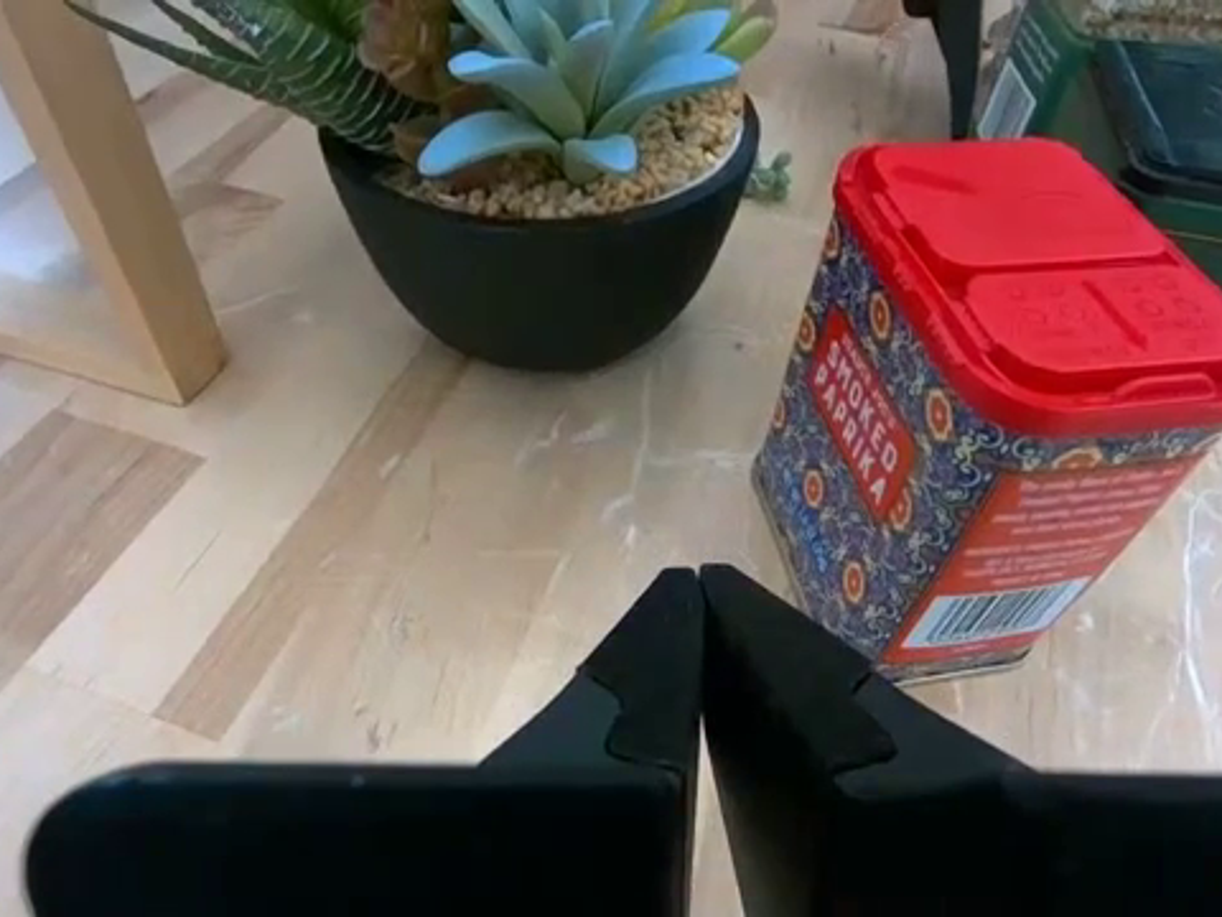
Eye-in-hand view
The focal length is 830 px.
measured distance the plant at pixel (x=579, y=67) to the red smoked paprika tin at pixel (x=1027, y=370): 86 mm.
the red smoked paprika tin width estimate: 87 mm.
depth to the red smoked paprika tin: 105 mm.
